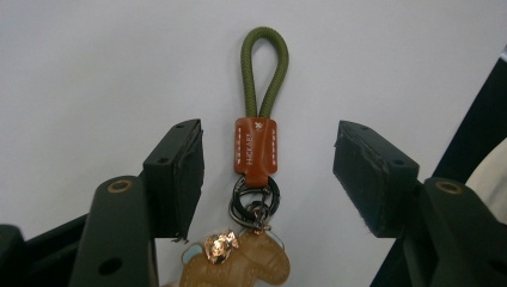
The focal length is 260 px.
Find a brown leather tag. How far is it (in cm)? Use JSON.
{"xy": [256, 162], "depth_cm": 15.2}
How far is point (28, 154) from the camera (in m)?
0.141
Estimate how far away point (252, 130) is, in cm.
15.5
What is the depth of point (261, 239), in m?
0.146
